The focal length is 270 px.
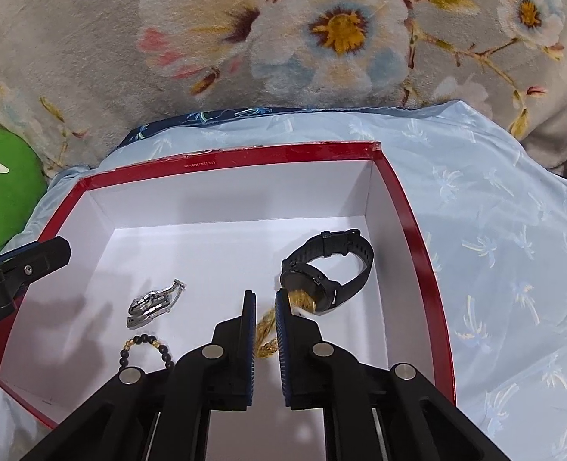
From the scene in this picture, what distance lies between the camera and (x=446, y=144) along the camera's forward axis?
0.972 feet

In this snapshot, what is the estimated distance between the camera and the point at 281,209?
27.0cm

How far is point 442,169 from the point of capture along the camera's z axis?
11.10 inches

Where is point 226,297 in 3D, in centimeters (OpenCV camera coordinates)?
(-5.0, 6.0, 23.0)

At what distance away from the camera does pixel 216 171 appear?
0.24m

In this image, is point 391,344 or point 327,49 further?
point 327,49

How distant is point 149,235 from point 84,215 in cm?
8.7

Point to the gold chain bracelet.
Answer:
(266, 334)

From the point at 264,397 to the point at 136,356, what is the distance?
120 millimetres

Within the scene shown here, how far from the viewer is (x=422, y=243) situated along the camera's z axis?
5.52 inches

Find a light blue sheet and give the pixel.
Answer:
[497,246]

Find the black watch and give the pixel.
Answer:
(326,272)

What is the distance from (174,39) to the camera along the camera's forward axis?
252 mm

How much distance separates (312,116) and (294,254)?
0.20m

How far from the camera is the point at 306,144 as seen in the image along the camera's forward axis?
21.6 centimetres

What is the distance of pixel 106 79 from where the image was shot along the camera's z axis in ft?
0.93

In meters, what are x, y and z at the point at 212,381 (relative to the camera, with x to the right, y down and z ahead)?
(-0.020, 0.044, 0.066)

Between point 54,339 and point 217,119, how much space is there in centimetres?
34.2

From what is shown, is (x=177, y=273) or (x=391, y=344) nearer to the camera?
(x=391, y=344)
